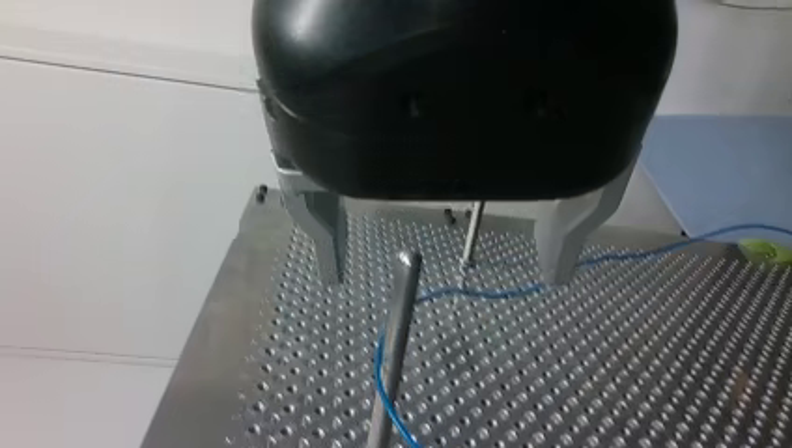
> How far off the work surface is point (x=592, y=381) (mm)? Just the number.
0
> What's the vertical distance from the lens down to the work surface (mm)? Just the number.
268
